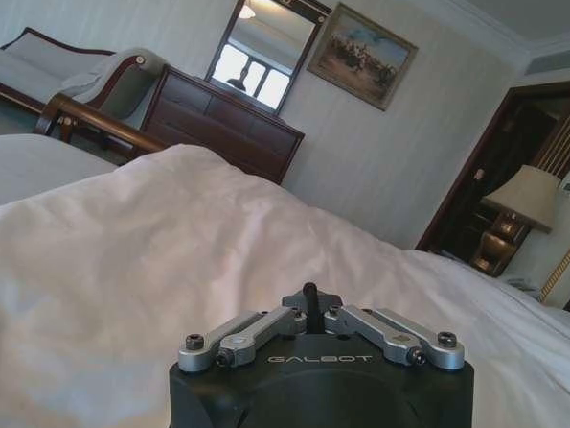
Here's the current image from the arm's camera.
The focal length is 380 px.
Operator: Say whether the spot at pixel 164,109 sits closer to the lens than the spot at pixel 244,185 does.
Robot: No.
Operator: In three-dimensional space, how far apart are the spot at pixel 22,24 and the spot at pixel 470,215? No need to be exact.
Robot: Approximately 418 cm.
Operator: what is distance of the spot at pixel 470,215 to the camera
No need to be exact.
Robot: Approximately 354 cm.
